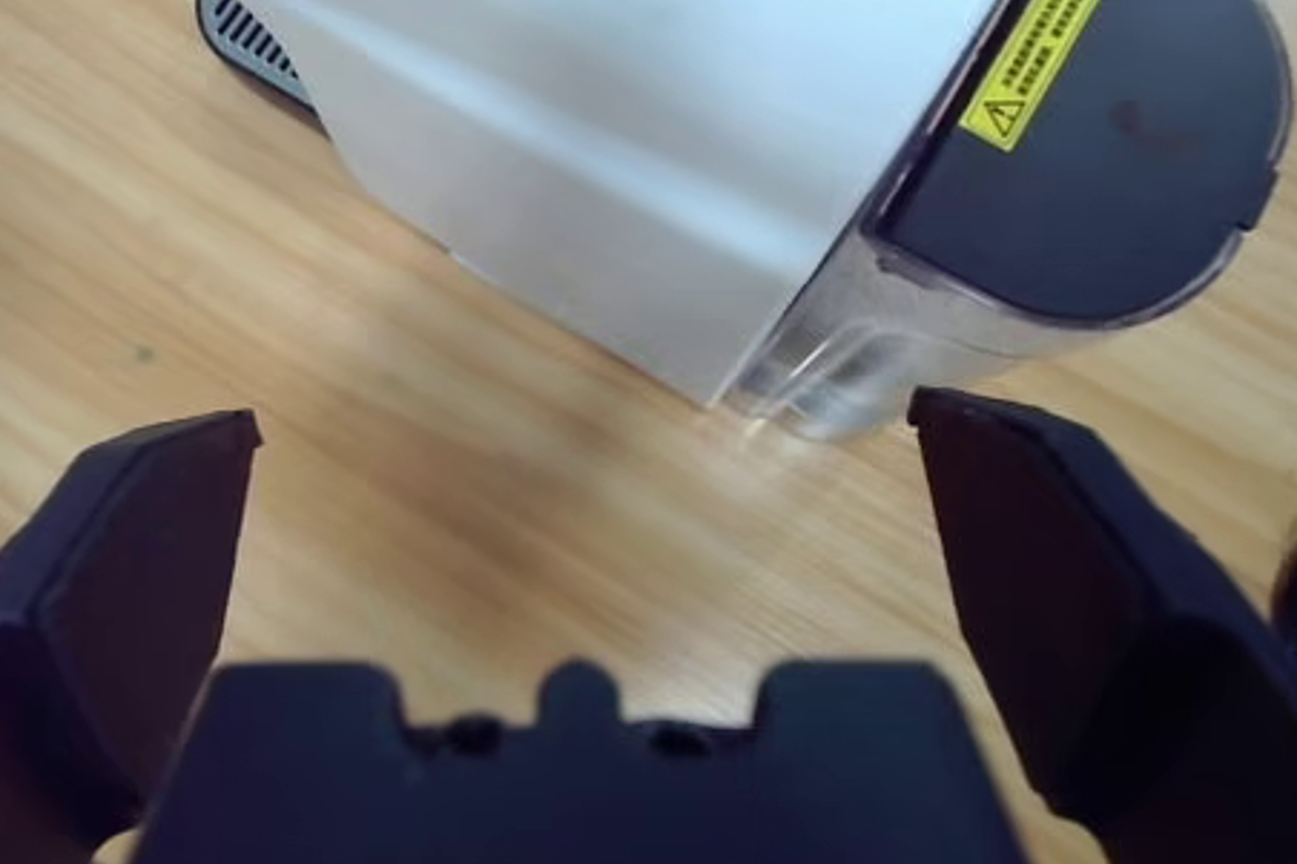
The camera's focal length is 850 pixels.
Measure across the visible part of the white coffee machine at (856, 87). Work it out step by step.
True span: about 26.3 cm
Edges: (308, 87), (1289, 87)
Apparent span = 1289 - 308 = 981 px
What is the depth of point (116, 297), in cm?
34.9
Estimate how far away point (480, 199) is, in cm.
27.6
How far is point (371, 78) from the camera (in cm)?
24.8
